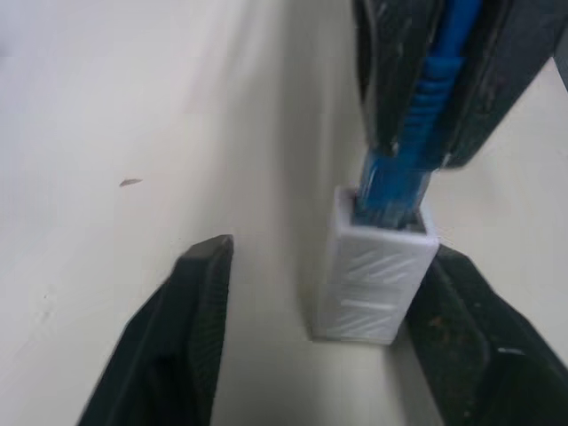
Relative to the camera, the tiny white boxy plastic coupler at pixel [374, 270] sits at a depth of 0.074 meters.
Between the surface at [300, 209] and the surface at [400, 203], the one that lies farther from the camera is the surface at [300, 209].
Straight-line distance, the surface at [300, 209] to the surface at [527, 336]: 0.071 meters.
The surface at [527, 336] and the surface at [254, 205] differ in depth, and the closer of them is the surface at [527, 336].
The distance from the camera to the surface at [177, 121] exceeds that to the surface at [218, 279] by 0.054 meters.
Along the camera's viewing axis, the surface at [453, 323] is 0.067 meters out.
